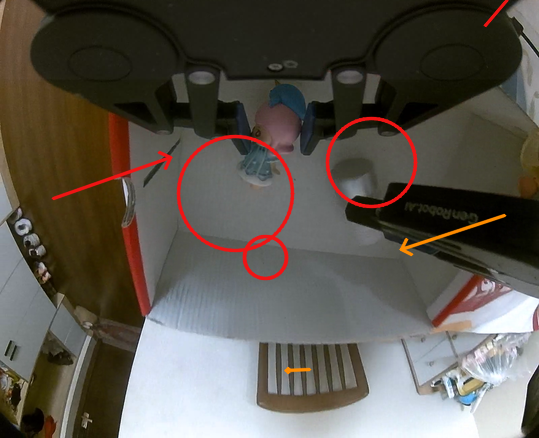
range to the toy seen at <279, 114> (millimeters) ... 126
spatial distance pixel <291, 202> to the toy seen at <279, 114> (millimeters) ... 119
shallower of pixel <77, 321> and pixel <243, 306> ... pixel <243, 306>
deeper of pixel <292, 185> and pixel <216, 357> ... pixel <216, 357>
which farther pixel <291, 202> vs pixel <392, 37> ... pixel <291, 202>
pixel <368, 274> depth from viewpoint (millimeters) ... 255
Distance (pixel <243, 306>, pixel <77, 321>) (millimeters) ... 2643
